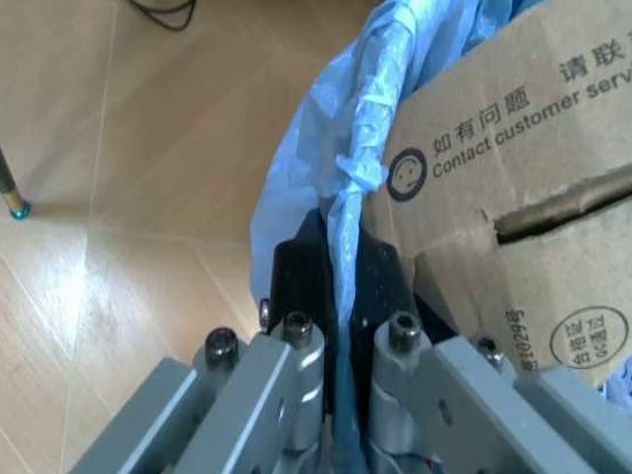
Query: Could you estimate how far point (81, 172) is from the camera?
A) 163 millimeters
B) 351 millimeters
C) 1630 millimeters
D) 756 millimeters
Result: D)
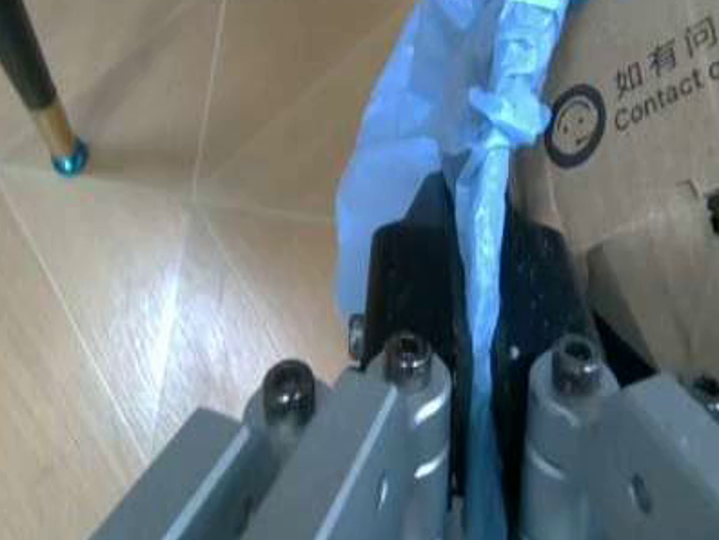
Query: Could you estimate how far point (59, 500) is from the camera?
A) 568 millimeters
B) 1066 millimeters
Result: A)
